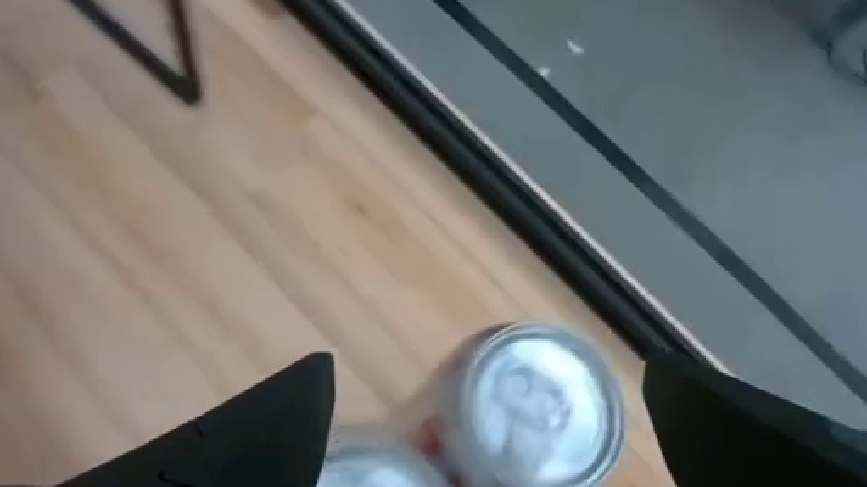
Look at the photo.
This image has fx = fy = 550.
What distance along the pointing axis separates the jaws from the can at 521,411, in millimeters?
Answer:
48 millimeters.
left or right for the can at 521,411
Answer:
Right.
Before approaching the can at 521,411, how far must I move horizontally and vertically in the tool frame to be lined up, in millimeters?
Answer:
13 millimeters to the right, 43 millimeters down.
